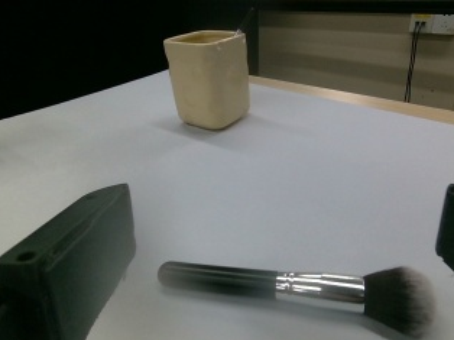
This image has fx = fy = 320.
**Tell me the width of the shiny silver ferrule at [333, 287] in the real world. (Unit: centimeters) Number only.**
1.4

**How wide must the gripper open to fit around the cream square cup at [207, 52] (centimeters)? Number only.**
9.7

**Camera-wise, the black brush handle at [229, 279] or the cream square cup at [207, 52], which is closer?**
black brush handle

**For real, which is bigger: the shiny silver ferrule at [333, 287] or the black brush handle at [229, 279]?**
black brush handle

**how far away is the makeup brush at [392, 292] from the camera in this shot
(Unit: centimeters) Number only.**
16.8

